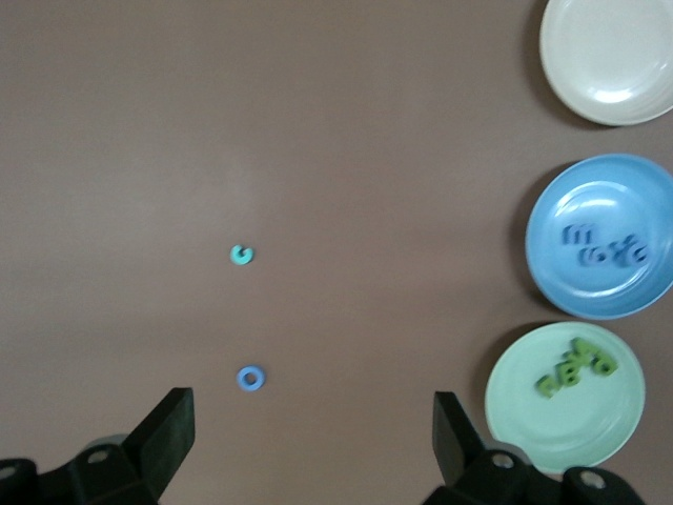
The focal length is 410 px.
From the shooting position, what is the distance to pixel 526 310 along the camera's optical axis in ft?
1.713

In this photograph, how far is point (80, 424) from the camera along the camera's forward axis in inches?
21.44

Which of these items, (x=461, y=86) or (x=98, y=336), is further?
(x=98, y=336)

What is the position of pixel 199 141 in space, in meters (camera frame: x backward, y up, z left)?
(-0.503, 0.143, 0.174)

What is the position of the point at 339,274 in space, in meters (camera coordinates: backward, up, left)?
(-0.519, -0.022, 0.001)

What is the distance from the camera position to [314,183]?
50.7cm

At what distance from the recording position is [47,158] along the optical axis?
0.507 metres

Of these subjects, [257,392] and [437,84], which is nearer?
[437,84]

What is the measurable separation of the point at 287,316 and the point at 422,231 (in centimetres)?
20.2

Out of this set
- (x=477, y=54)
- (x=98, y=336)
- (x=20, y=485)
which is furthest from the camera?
(x=98, y=336)

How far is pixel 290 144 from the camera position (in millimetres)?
502

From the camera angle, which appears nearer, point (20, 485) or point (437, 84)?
point (20, 485)

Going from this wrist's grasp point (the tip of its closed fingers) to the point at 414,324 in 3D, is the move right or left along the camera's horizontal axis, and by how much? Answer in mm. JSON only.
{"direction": "right", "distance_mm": 107}

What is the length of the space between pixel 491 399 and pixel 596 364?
14.3cm

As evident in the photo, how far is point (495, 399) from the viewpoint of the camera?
0.518 m

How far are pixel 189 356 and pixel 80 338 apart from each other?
0.481 ft

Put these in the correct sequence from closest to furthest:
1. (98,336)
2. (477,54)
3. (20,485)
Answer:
(20,485), (477,54), (98,336)

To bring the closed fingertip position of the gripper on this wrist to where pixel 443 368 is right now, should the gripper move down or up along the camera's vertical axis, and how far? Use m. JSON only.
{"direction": "down", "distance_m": 0.084}

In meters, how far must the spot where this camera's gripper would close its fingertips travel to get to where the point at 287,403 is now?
0.401

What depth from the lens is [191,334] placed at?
0.530 metres

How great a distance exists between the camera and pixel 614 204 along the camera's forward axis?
1.641 feet

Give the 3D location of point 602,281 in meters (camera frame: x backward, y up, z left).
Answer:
(-0.512, -0.031, -0.332)

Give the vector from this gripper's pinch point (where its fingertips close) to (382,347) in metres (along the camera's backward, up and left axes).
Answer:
(-0.365, -0.055, -0.065)

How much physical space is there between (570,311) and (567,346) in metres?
0.056

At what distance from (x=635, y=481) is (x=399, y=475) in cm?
31.8

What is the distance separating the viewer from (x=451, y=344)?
1.731 ft

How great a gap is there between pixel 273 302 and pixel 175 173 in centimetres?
20.4
